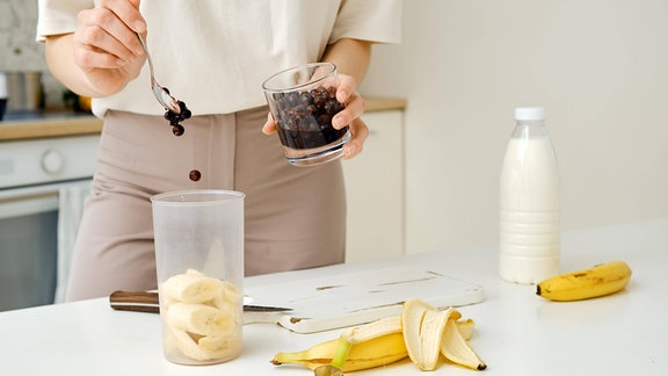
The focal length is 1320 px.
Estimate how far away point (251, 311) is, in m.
1.720
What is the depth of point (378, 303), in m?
1.767
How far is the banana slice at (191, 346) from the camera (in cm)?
151.2
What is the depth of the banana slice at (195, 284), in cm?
150.5
